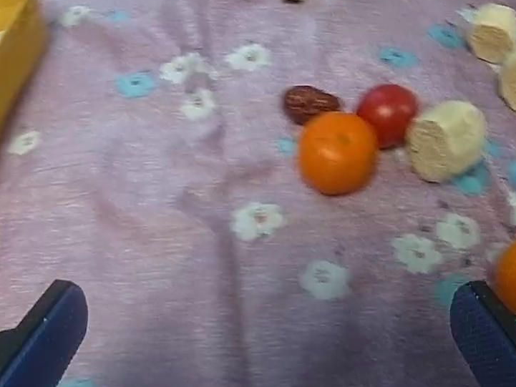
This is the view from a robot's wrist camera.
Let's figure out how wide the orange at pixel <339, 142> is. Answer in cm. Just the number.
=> 3.3
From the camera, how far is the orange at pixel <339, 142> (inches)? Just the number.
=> 6.9
